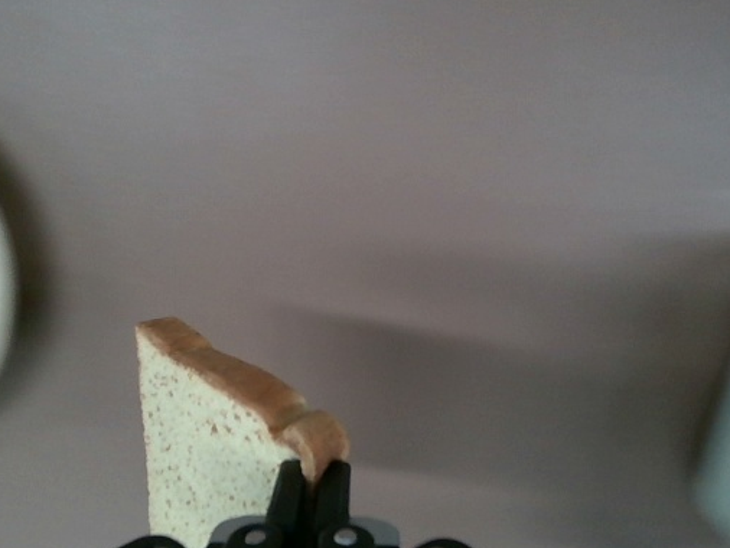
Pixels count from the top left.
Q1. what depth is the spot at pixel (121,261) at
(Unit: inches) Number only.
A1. 15.9

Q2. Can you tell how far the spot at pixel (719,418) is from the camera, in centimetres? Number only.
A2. 43.8

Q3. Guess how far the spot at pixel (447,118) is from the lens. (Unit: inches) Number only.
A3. 15.2

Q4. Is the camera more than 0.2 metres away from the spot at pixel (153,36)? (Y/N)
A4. Y

